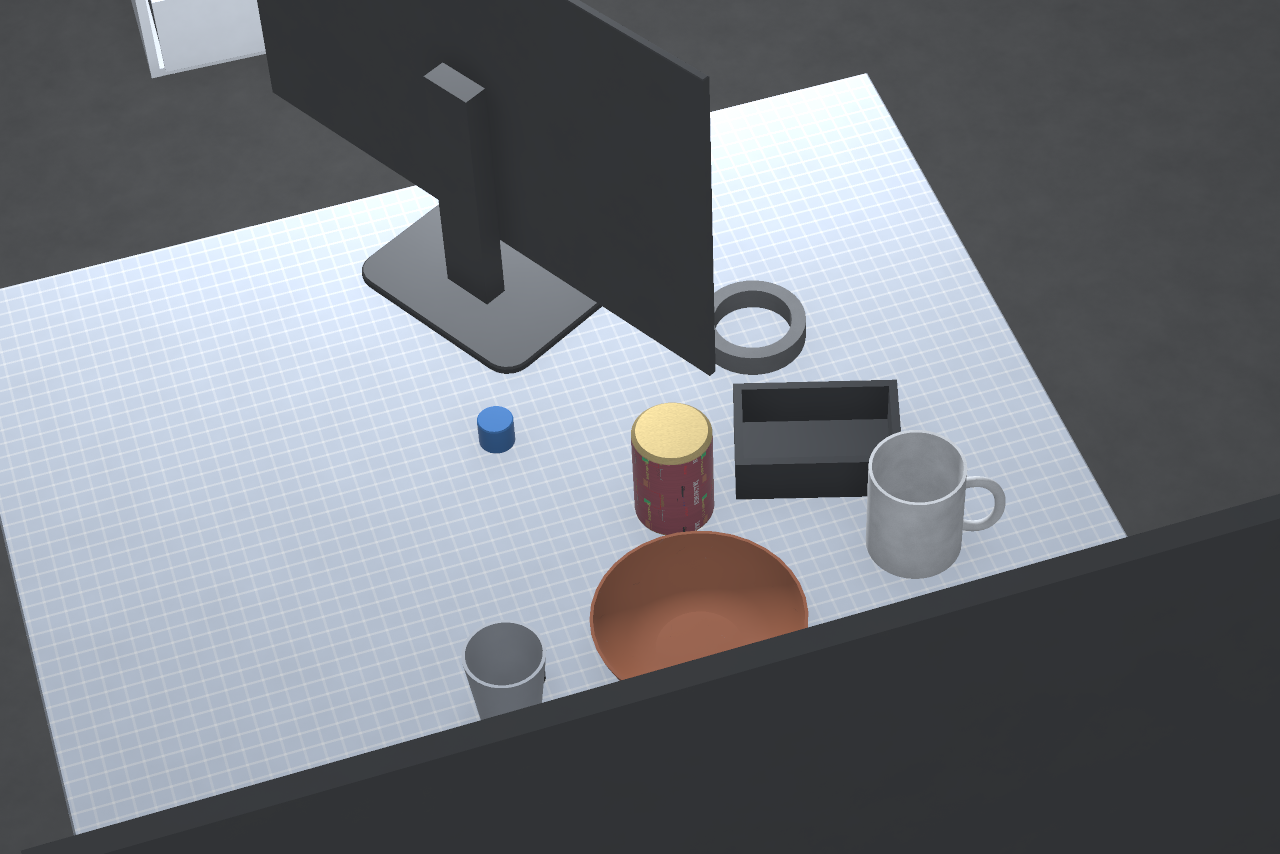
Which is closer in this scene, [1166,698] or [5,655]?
[1166,698]

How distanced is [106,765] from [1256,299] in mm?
1947

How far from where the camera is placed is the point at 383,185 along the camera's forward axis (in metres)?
4.165

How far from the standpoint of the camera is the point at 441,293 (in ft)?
9.616

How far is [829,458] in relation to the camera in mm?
2722

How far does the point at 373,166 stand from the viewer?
4191 millimetres

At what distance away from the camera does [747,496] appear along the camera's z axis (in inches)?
108.45

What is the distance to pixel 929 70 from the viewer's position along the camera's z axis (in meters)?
4.283

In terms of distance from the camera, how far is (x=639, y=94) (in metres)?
2.554

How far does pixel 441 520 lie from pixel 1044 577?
2.869 feet

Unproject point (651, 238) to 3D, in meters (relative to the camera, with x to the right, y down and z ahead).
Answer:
(0.010, -0.171, 2.681)

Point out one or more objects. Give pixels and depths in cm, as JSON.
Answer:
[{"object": "tray", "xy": [810, 436], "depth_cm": 280.2}, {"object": "mug", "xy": [921, 503], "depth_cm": 261.1}]

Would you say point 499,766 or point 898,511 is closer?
point 499,766

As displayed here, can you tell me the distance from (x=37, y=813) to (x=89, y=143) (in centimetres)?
114.6

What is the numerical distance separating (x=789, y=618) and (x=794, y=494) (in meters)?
0.162

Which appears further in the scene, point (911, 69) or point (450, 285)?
point (911, 69)

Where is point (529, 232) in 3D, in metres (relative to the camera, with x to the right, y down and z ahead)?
(-0.106, -0.186, 2.830)

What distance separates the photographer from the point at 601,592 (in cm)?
263.5
